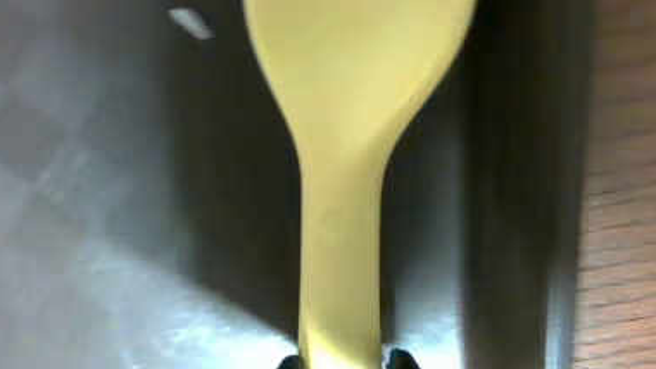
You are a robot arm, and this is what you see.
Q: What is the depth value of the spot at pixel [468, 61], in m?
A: 0.091 meters
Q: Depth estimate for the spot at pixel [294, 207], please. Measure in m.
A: 0.099 meters
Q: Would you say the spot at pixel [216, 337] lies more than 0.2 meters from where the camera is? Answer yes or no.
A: no
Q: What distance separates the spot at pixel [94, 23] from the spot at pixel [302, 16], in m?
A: 0.035 meters
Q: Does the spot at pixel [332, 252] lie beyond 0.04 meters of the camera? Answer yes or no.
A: yes
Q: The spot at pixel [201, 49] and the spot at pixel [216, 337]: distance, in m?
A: 0.054 meters
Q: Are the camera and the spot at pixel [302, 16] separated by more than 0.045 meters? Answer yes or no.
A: yes
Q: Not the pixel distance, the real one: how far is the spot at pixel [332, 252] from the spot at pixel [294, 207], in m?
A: 0.014 meters
